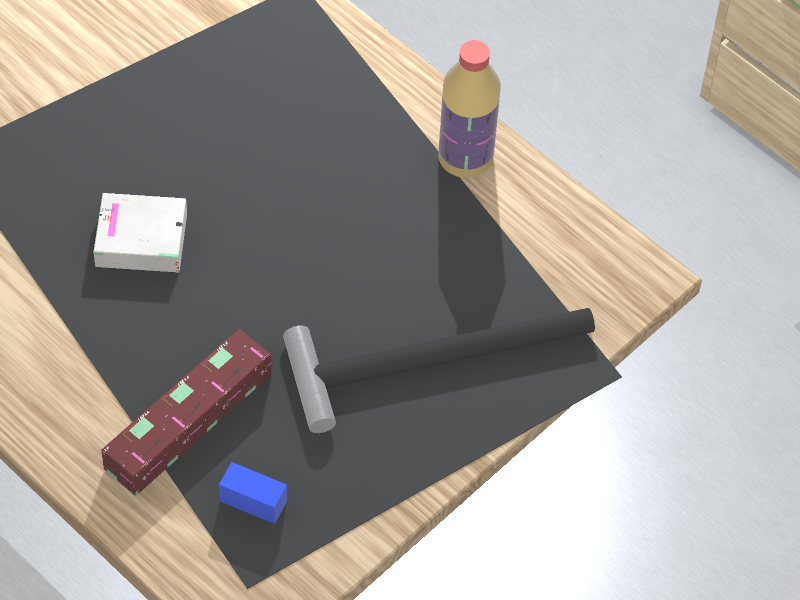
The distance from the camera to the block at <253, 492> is 2.40 metres.
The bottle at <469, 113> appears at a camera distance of 2.56 metres.
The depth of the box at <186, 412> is 2.44 metres.
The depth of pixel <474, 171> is 2.64 metres.
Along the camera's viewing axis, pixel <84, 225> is 2.60 metres out.
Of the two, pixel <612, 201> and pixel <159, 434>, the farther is pixel <612, 201>.
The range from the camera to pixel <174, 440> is 2.42 metres.
